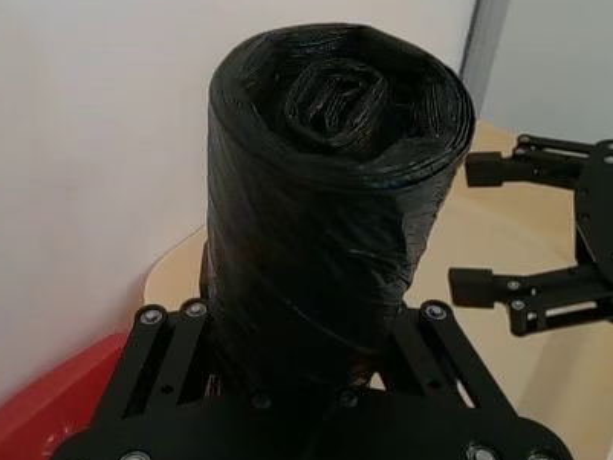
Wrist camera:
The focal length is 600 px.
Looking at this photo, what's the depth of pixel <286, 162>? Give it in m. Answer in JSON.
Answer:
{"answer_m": 0.092}
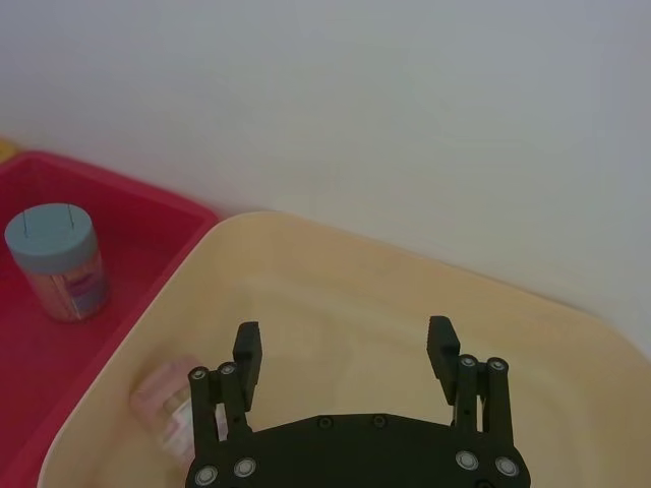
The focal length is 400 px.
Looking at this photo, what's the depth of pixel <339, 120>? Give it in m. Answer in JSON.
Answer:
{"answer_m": 0.258}
